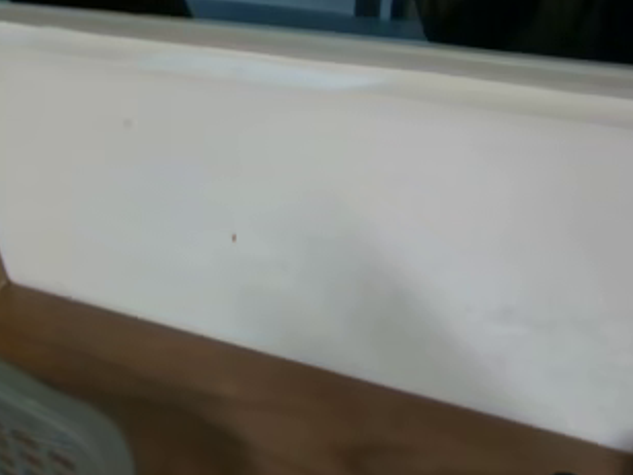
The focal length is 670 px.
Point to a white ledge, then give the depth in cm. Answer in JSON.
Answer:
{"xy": [410, 231], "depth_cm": 63.6}

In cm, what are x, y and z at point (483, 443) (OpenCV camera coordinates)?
(17.4, 21.9, 73.2)

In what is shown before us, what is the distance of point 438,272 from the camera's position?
2.154 ft

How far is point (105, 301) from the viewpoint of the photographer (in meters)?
0.844

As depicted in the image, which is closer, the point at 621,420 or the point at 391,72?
the point at 391,72

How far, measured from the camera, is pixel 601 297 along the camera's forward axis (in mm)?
624

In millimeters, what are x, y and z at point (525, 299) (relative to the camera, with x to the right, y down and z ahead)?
(188, 58, 649)

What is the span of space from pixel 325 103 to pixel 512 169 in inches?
6.29

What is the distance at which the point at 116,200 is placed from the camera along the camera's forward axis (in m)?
0.721

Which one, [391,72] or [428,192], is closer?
[391,72]

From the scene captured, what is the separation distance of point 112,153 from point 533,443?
53.9cm

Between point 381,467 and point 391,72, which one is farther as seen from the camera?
point 381,467

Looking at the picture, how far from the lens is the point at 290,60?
0.564 m

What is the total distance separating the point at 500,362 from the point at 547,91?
0.971 feet

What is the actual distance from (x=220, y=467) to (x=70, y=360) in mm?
243

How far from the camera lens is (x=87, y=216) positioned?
754 mm

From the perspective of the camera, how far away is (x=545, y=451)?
2.391 feet

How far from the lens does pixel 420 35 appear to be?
0.569 metres
